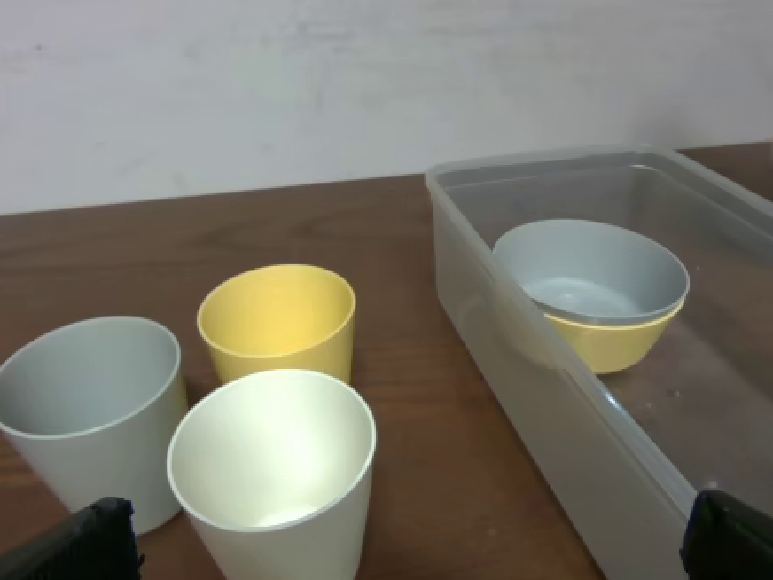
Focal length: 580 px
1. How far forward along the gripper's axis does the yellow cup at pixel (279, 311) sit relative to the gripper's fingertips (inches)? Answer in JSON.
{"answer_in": 8.5}
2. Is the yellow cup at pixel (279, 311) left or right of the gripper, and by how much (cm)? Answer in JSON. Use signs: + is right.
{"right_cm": -6.5}
